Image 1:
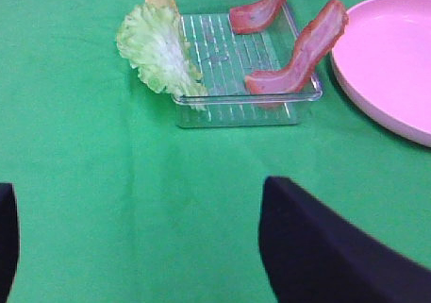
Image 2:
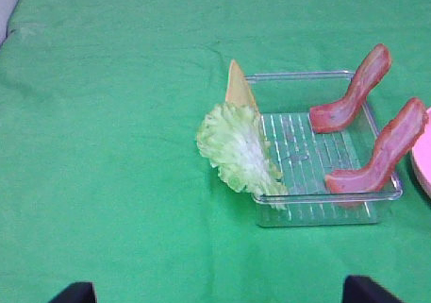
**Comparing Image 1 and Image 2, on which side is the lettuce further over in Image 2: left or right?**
right

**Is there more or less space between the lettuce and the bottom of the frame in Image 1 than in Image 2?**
more

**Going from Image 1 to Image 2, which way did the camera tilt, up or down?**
up

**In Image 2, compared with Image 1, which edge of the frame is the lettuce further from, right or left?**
left

